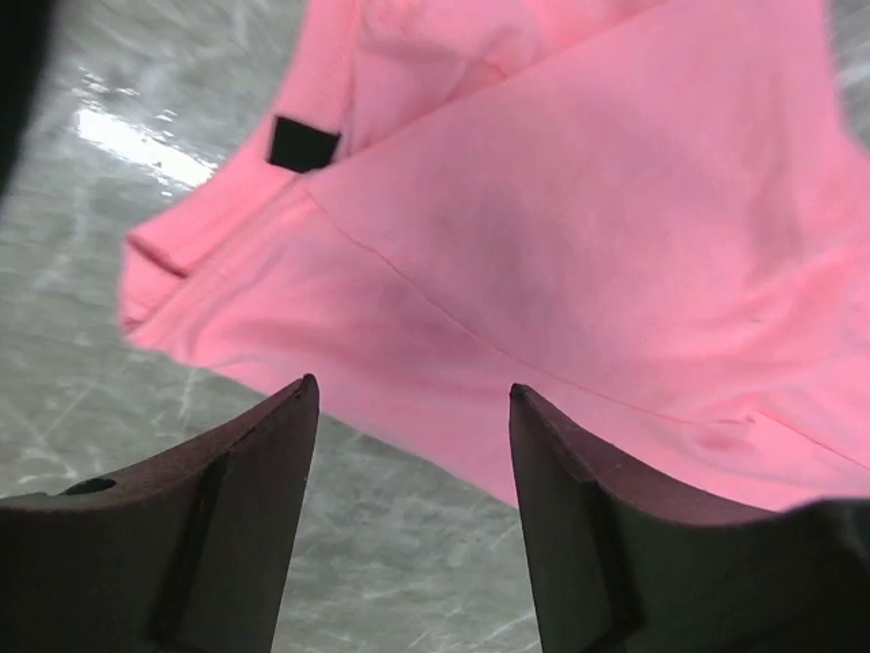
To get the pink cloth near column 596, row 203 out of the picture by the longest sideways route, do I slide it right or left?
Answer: left
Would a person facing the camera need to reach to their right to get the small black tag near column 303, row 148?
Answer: yes
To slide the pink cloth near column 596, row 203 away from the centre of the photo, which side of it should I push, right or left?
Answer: left
